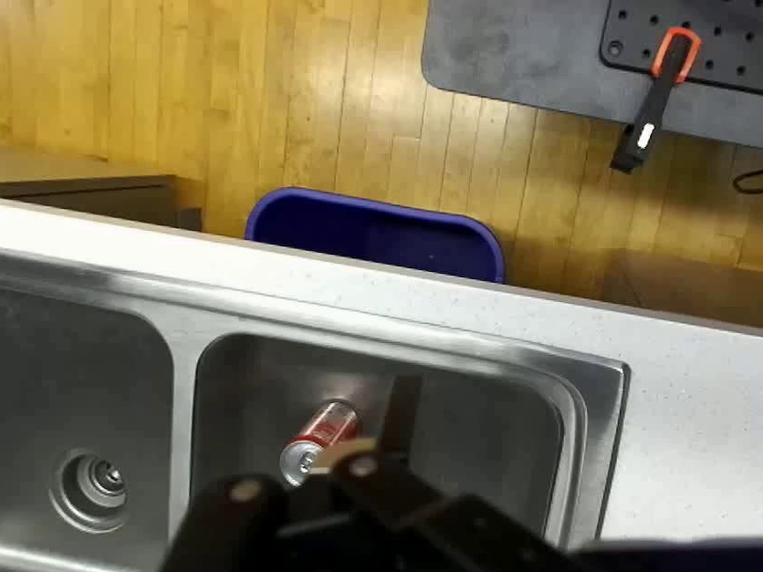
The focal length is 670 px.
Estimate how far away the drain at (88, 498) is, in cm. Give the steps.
Actual span ≈ 9.4 cm
Edges: (82, 529), (97, 455)
Apparent span = √((97 - 82)² + (529 - 455)²) = 76 px
Depth = focal length · actual span / apparent span = 670 · 9.4 / 76 = 82.9 cm
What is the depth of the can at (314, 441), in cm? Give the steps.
Actual span ≈ 10.5 cm
Edges: (281, 470), (353, 409)
Apparent span = √((353 - 281)² + (470 - 409)²) = 94 px
Depth = focal length · actual span / apparent span = 670 · 10.5 / 94 = 74.8 cm
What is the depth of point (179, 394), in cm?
64.1
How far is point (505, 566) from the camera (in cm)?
8.5
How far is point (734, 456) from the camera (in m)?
0.609
